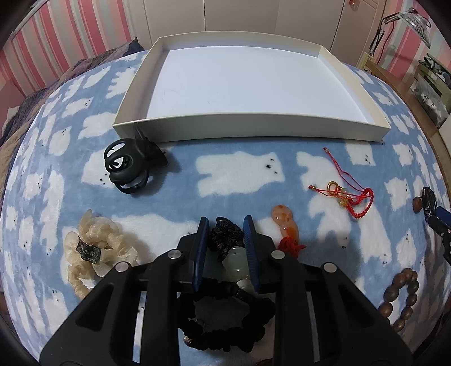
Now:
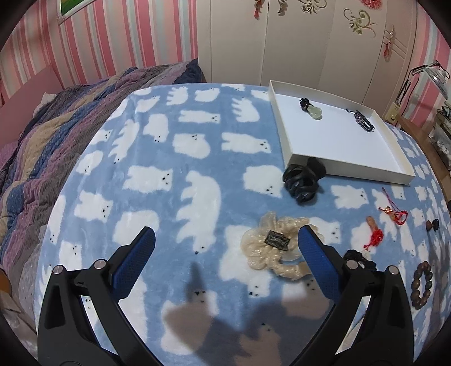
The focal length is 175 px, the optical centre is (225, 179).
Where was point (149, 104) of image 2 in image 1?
[52, 106]
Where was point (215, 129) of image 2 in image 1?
[81, 117]
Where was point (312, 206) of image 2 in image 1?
[152, 196]
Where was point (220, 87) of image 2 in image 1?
[112, 64]
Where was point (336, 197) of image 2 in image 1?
[203, 177]
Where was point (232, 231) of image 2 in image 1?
[65, 233]
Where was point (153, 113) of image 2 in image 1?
[50, 115]
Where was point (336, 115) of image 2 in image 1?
[256, 55]
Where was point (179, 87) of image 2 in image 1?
[79, 78]
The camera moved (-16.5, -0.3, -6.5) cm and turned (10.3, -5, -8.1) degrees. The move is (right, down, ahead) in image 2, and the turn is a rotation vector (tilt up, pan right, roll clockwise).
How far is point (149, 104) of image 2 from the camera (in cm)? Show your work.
Match in image 1: (52, 106)
Lens distortion: too large to triangulate
Depth ≈ 32.9 cm
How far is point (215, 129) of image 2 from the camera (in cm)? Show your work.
Match in image 1: (81, 117)
Lens distortion: too large to triangulate
Depth ≈ 27.7 cm
